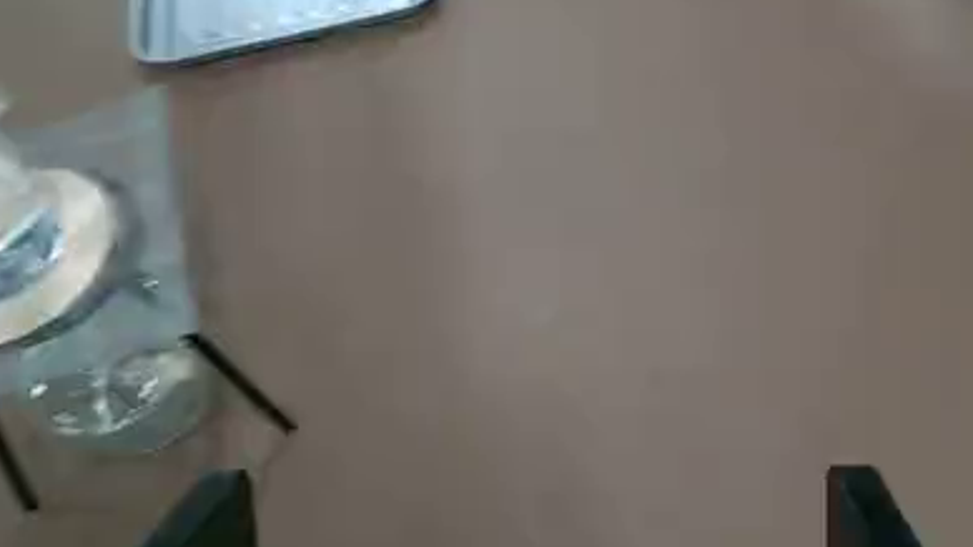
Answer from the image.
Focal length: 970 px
Operator check: the tripod at x=6, y=455 left or right of TCP?
left
